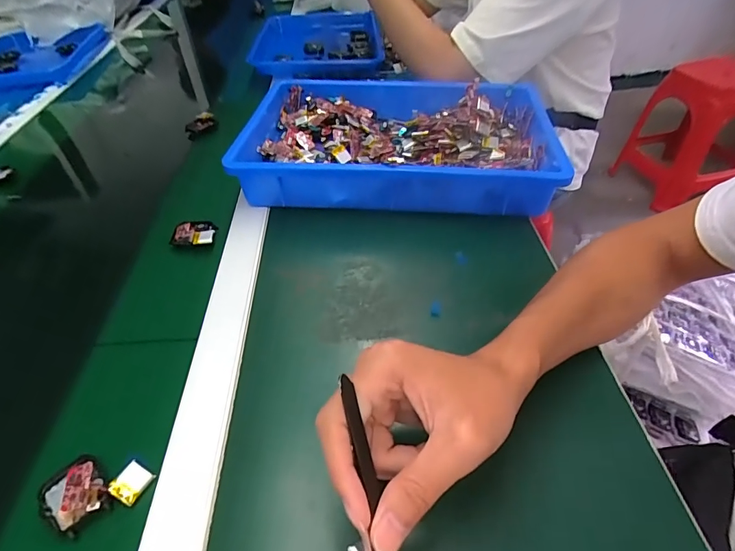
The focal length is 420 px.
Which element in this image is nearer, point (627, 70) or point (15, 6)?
point (15, 6)

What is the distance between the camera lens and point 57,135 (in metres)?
1.894

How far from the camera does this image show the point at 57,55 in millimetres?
932

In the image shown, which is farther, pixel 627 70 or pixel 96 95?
pixel 627 70

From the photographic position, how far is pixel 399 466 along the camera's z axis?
231mm

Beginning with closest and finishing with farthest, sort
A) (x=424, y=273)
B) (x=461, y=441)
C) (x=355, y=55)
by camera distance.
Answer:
(x=461, y=441), (x=424, y=273), (x=355, y=55)

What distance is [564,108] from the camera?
31.11 inches

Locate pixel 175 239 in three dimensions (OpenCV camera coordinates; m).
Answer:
(-0.206, -0.039, 0.450)

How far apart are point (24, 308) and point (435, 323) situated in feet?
4.221

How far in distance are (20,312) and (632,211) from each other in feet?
6.527

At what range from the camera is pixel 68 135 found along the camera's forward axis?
6.290ft

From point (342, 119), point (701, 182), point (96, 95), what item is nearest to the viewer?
point (342, 119)

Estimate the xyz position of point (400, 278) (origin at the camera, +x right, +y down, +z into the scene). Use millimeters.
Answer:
(33, 3, 414)

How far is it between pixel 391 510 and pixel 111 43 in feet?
3.940

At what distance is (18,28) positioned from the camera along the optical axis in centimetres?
98.0

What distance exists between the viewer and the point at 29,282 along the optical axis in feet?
3.834

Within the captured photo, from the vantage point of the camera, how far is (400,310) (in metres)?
0.382

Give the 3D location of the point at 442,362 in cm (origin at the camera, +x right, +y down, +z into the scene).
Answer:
(4.3, 5.0, 23.9)

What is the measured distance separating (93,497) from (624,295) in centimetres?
40.5

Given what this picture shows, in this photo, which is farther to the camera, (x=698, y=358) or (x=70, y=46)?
(x=70, y=46)

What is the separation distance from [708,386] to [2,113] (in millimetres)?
1261

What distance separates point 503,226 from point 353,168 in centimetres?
17.8

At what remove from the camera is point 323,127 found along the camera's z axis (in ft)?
1.944
